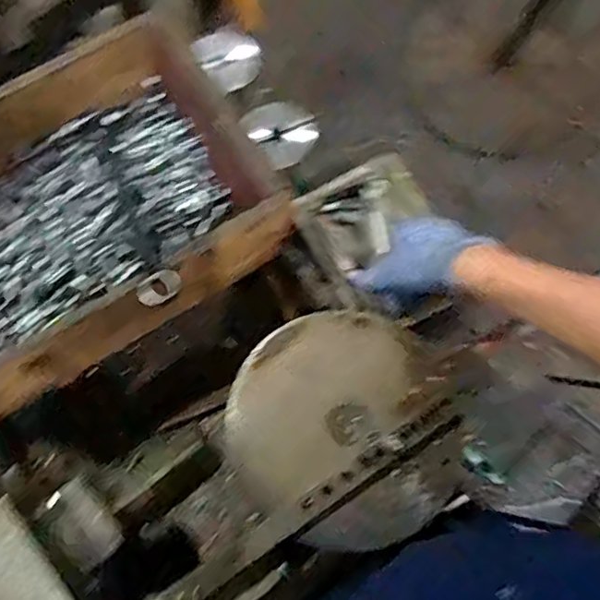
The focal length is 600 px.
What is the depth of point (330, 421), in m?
0.479
